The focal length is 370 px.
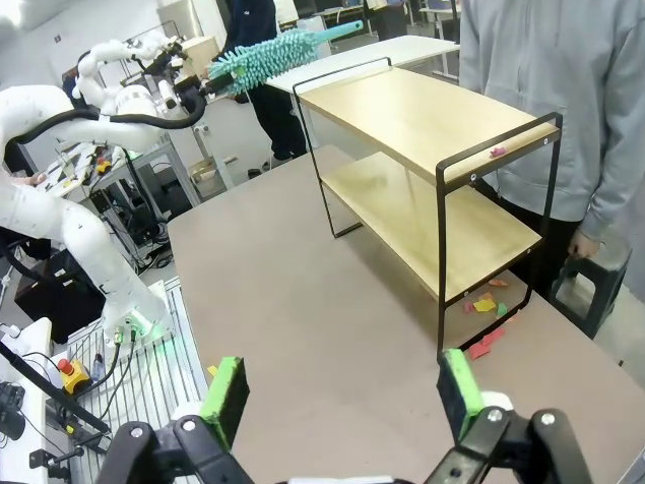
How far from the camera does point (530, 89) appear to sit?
0.602m

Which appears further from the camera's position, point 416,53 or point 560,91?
point 416,53

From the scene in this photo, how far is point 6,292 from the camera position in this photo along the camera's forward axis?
2780 millimetres

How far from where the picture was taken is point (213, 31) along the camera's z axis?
5477 mm

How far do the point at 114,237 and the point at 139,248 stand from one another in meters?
0.202

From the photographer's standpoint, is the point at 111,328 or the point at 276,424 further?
the point at 111,328

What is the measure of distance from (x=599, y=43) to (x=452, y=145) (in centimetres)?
41.2

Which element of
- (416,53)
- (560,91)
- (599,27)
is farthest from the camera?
(416,53)

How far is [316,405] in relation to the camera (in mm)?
552

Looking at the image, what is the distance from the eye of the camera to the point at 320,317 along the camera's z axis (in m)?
0.686

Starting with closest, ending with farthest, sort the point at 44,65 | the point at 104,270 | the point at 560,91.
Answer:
the point at 560,91 → the point at 104,270 → the point at 44,65

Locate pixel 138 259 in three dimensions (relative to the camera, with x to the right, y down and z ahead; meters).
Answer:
(-1.288, 0.120, 2.353)

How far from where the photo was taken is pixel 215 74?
2.562ft

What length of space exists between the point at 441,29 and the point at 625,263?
331.1cm

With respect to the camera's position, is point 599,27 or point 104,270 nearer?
point 599,27

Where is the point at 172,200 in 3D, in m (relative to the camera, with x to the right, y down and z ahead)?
(-1.087, -0.301, 2.497)

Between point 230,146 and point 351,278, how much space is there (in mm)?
3192

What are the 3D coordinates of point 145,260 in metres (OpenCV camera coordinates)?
(-1.253, 0.129, 2.399)

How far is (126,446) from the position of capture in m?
0.079

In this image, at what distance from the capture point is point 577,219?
27.82 inches

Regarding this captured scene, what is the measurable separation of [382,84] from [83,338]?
1118 mm

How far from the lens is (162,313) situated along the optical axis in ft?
3.158

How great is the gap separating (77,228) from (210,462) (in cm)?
80.5
